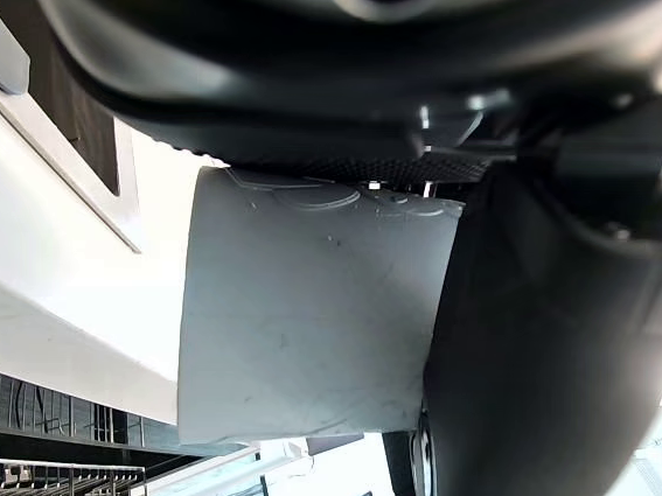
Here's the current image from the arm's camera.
Seen from the camera, of the surface at [26, 118] and the surface at [422, 433] the further one is the surface at [26, 118].
The camera depth at the surface at [251, 361] is 2.8 inches.
Of the surface at [267, 425] and the surface at [88, 312], nearest the camera position is the surface at [267, 425].
The camera sees the surface at [295, 413] at a depth of 2.8 inches.
The range from the camera to the surface at [368, 314] is 3.0 inches.
The distance from the surface at [422, 433] to the surface at [251, 361] is 1.7 inches.
